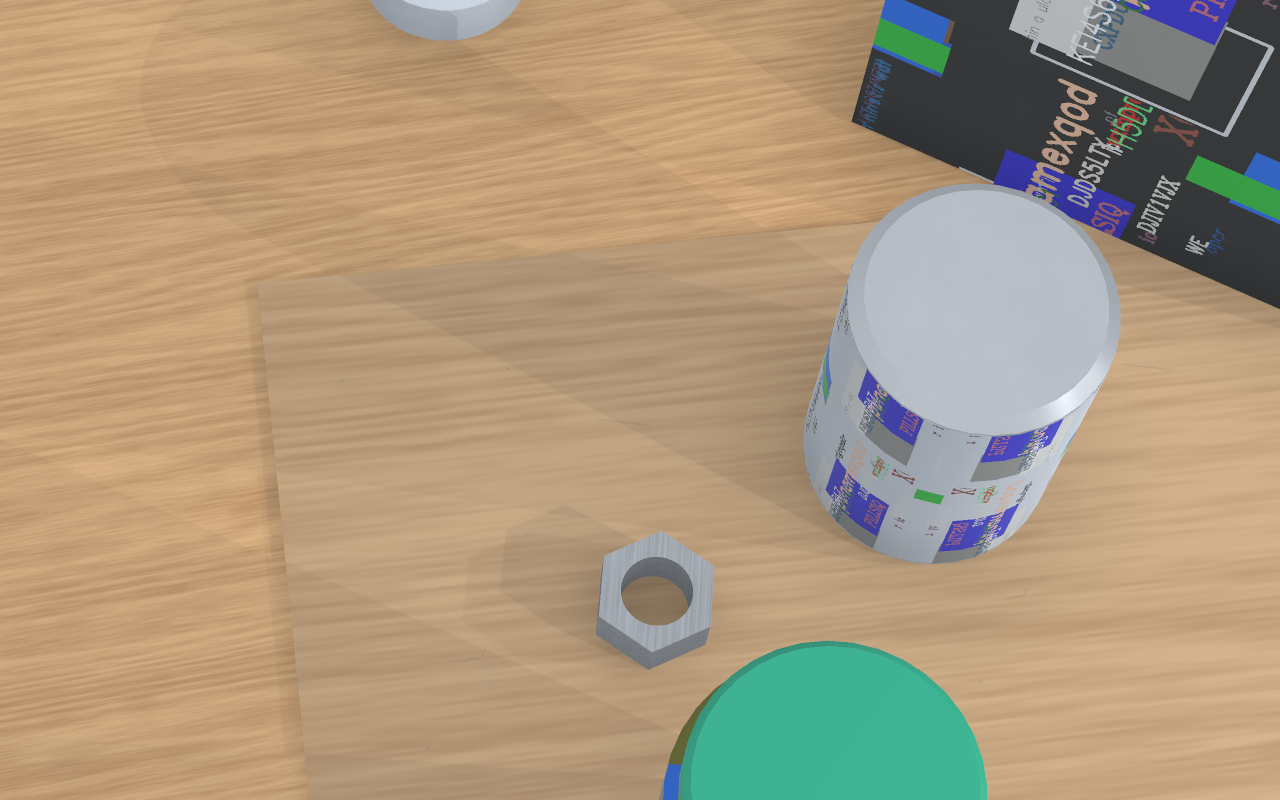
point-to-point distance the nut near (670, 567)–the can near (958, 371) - 12.3 cm
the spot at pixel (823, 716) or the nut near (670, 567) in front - the spot at pixel (823, 716)
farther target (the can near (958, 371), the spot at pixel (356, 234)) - the spot at pixel (356, 234)
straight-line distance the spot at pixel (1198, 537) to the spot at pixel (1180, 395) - 4.6 cm
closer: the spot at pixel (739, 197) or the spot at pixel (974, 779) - the spot at pixel (974, 779)
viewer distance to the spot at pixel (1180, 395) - 90.2 cm
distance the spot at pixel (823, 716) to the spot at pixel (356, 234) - 27.3 cm
